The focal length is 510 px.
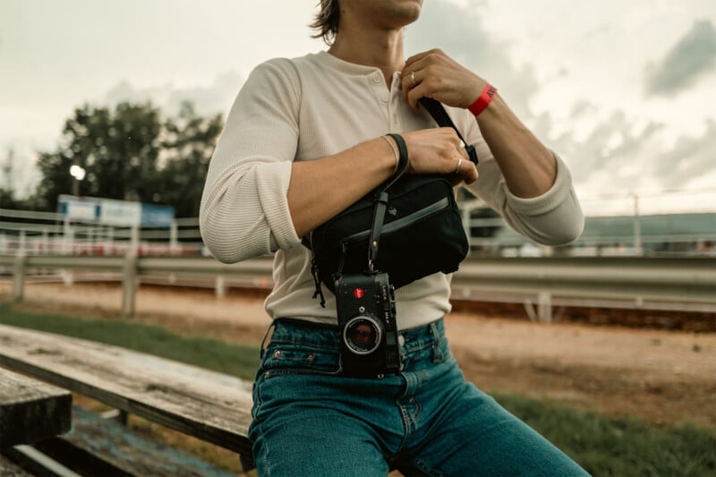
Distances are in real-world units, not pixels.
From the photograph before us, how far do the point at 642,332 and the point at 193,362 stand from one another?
492 centimetres

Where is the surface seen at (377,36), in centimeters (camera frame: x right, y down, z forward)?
(5, -49, 124)

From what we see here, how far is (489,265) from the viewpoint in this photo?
3.84 m

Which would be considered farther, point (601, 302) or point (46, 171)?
point (46, 171)

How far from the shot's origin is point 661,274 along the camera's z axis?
104 inches

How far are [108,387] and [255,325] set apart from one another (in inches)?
175

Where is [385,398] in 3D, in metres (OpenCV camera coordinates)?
(0.05, 0.32, 1.01)

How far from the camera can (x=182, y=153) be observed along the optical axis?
41.9 metres

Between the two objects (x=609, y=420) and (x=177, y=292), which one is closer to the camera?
(x=609, y=420)

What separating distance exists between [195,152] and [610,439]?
142 ft

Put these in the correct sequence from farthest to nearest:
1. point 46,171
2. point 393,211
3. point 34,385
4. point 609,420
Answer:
point 46,171
point 609,420
point 34,385
point 393,211

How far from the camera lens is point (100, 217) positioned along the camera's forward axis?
23453 millimetres

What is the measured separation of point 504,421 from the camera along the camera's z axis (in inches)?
43.3

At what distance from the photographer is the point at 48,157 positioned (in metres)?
37.3

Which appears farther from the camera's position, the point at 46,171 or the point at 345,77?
the point at 46,171

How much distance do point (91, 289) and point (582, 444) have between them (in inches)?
455

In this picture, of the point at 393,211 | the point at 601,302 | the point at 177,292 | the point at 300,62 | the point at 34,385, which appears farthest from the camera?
the point at 177,292

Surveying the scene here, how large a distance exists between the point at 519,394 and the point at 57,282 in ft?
43.0

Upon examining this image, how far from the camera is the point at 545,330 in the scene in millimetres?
6078

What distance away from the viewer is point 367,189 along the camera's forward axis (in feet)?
3.17

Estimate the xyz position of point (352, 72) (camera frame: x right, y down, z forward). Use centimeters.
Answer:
(-1, -40, 122)

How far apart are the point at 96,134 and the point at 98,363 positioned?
42259 mm

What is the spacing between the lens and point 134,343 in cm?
466
